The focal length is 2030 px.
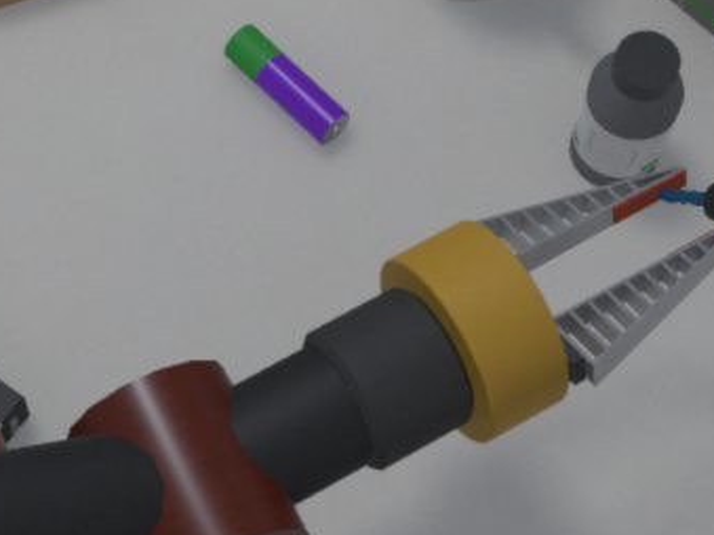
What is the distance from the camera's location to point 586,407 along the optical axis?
967mm

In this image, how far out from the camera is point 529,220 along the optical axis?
861 mm

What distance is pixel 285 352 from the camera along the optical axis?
38.20 inches

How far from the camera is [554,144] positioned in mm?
1021

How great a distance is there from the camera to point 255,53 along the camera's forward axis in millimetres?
1009

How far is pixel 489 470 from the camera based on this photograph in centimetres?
95.2

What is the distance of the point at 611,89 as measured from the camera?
946 millimetres
